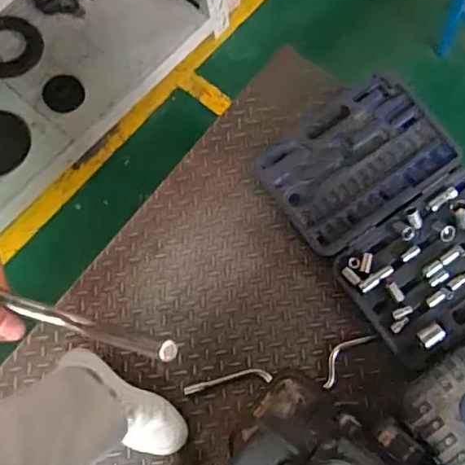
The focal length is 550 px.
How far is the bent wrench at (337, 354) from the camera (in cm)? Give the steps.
Edge pixels: (373, 335), (325, 389)
Actual size across the line of sight ≈ 15.0 cm
Apparent size = √((373 - 325)² + (389 - 335)²) = 72 px
Depth = focal length × actual size / apparent size = 550 × 15.0 / 72 = 114.6 cm
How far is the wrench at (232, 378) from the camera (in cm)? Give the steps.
Edge pixels: (183, 388), (271, 375)
Actual size across the line of sight ≈ 18.0 cm
Apparent size = √((271 - 183)² + (388 - 375)²) = 89 px
Depth = focal length × actual size / apparent size = 550 × 18.0 / 89 = 111.2 cm
